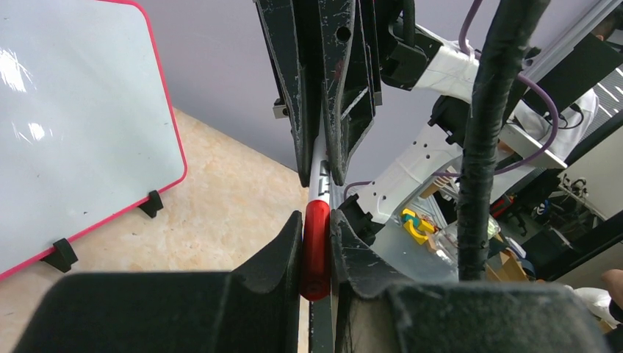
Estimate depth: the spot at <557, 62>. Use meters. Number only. 0.813
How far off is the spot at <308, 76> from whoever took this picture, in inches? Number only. 6.9
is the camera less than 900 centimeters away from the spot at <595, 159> Yes
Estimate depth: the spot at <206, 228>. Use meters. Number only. 0.545
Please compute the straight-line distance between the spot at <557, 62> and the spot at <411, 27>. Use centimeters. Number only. 77.1
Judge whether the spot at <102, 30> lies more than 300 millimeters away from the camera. Yes
